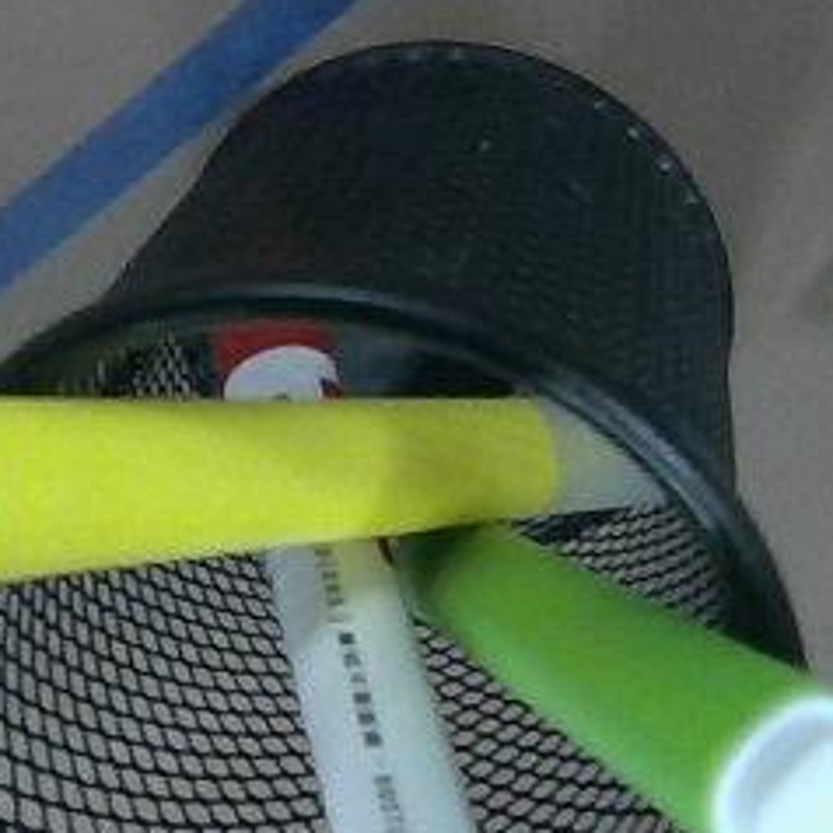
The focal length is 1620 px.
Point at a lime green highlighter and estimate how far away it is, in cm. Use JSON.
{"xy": [754, 754], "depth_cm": 12.2}
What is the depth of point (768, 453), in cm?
24.0
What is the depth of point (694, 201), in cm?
22.4
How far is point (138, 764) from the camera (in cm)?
19.9
